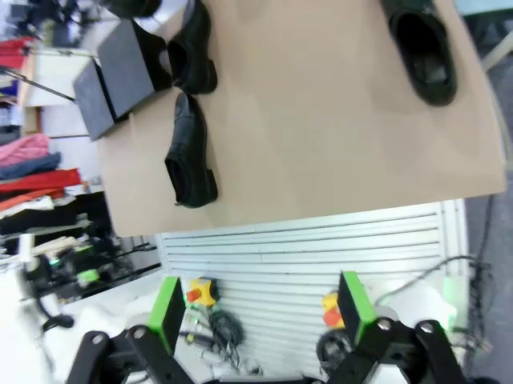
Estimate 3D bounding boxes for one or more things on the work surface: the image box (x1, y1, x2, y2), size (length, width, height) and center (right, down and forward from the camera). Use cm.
black leather shoe: [165, 93, 218, 208], [26.1, 6.6, 9.4], [-15.3, -9.7, 64.0] cm

